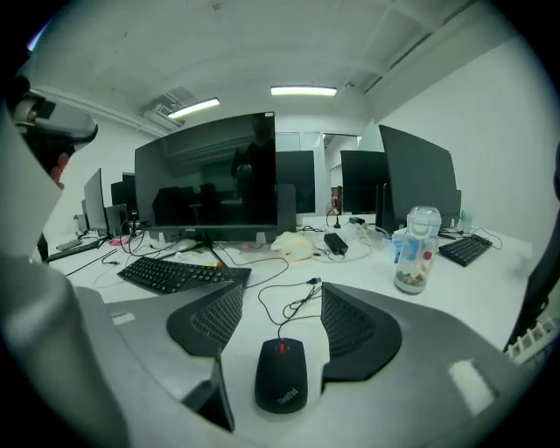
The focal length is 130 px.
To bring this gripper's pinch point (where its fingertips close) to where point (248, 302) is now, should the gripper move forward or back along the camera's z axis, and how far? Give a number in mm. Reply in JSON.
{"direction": "forward", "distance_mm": 132}

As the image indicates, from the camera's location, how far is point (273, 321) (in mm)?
192

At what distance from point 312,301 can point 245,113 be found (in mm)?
3511

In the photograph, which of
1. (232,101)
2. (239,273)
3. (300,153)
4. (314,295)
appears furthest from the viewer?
(232,101)

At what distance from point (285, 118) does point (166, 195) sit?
3.03m

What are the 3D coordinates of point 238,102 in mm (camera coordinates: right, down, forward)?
(-1003, -2711, 2384)

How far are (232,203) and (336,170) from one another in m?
3.18

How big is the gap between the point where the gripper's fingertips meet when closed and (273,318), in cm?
15.5

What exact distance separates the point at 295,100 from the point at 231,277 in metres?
3.54

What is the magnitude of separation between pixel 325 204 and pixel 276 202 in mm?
2685

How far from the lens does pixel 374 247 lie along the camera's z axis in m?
0.45

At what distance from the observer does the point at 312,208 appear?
749mm

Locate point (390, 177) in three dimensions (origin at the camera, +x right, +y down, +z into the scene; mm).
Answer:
(371, -145, 364)

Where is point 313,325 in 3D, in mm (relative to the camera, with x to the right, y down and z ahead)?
(53, 176, 181)

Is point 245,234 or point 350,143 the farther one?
point 350,143

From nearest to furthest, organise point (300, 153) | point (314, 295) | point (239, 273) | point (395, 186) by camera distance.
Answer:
point (314, 295) < point (239, 273) < point (395, 186) < point (300, 153)

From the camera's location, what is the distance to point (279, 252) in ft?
1.29

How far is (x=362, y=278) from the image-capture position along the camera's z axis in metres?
0.29

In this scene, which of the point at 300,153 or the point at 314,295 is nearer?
the point at 314,295

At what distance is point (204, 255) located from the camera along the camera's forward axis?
422mm

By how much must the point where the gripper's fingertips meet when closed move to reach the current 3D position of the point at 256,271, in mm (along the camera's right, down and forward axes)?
(-62, 92, 243)

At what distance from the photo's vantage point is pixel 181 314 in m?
0.04

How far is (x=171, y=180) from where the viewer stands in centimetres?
37.0

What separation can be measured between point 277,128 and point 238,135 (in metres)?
2.80

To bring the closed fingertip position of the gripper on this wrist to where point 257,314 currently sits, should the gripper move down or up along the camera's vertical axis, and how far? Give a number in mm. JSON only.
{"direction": "down", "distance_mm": 121}

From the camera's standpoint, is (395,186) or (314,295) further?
(395,186)

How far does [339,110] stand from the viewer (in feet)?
7.82
